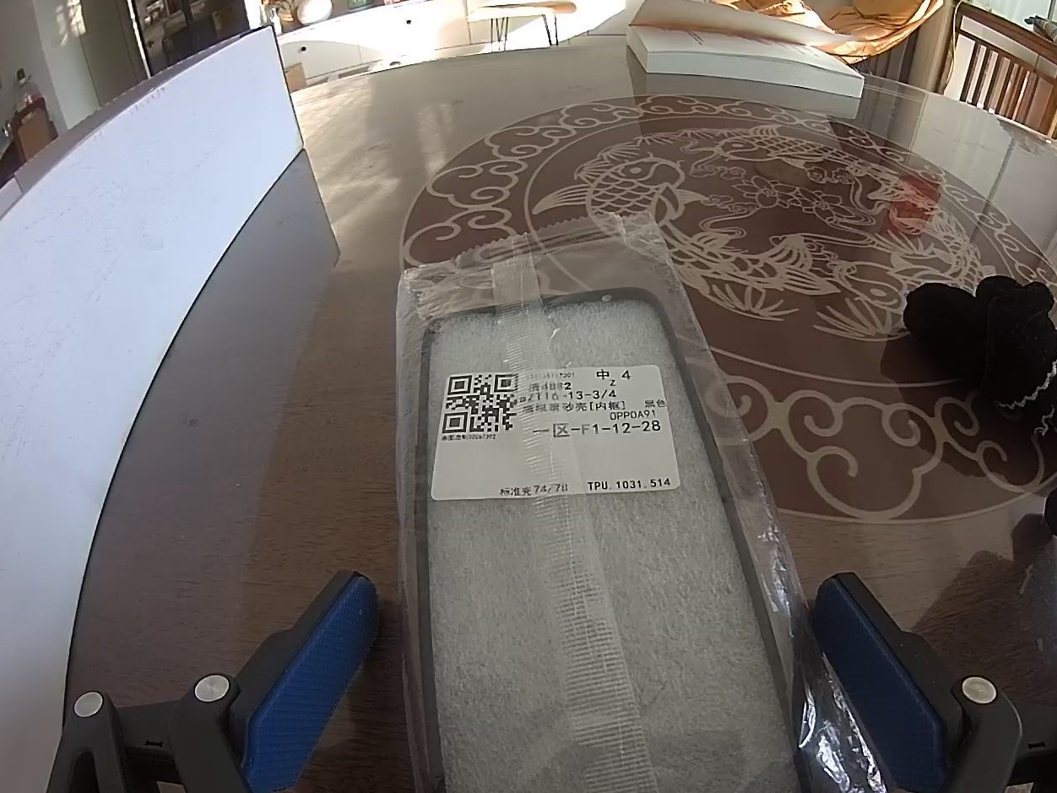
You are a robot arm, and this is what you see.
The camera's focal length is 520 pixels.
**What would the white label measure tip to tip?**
2.3 in

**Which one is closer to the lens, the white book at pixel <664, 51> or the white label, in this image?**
the white label

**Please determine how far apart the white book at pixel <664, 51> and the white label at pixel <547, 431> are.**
15.2 in

